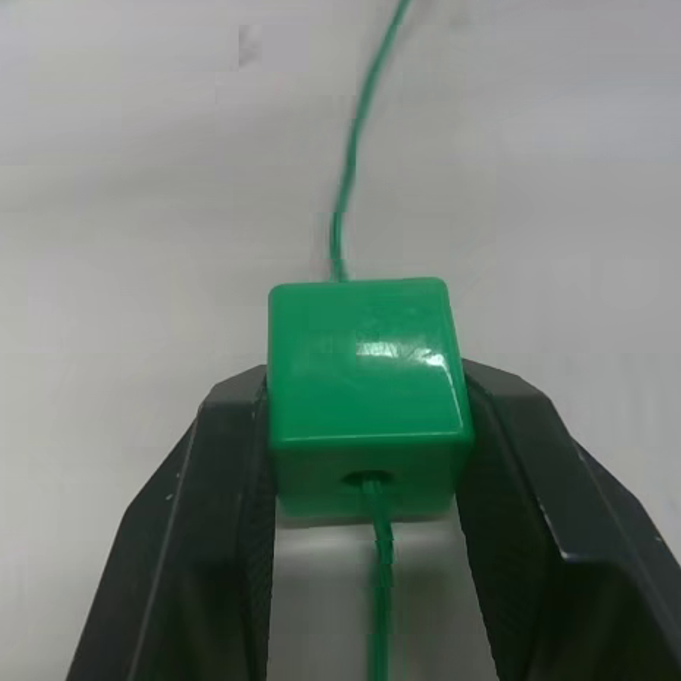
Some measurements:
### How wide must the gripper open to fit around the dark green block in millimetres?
26 mm

